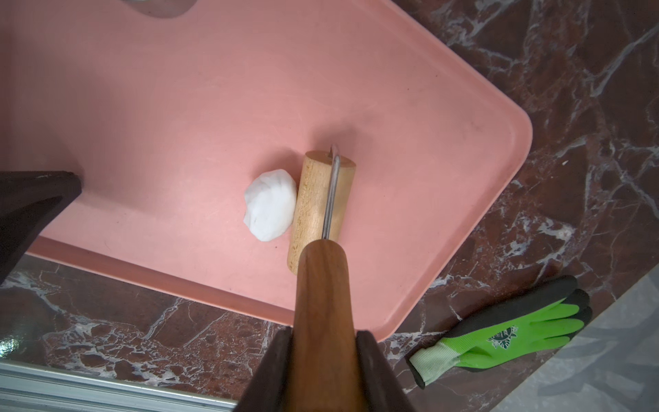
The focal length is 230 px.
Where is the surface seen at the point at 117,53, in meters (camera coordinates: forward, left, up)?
(0.151, 0.134, 0.094)

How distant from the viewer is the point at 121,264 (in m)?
0.208

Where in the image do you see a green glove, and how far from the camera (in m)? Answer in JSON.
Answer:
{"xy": [517, 328], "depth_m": 0.298}

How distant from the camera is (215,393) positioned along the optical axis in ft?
0.980

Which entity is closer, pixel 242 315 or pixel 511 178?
pixel 511 178

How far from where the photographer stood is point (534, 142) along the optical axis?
0.217 metres

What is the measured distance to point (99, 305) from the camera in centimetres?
22.8

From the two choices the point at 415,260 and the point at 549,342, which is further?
the point at 549,342

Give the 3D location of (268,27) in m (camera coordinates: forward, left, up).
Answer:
(0.156, 0.036, 0.113)

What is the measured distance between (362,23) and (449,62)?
0.070 metres

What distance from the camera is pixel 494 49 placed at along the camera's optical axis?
0.595 ft

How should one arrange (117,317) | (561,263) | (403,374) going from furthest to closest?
(403,374), (561,263), (117,317)

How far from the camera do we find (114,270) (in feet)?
0.669

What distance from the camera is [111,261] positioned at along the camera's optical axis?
0.205 metres

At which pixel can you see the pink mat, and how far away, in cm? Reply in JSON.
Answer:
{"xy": [142, 106], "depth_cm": 16.4}

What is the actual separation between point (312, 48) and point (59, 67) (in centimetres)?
16.5

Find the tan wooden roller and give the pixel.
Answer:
(321, 203)

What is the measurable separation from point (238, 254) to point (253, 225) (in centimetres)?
5.1

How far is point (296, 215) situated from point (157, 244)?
13.4cm

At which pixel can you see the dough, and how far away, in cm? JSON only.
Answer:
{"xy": [270, 204], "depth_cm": 17.5}

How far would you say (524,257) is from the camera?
27.4 centimetres
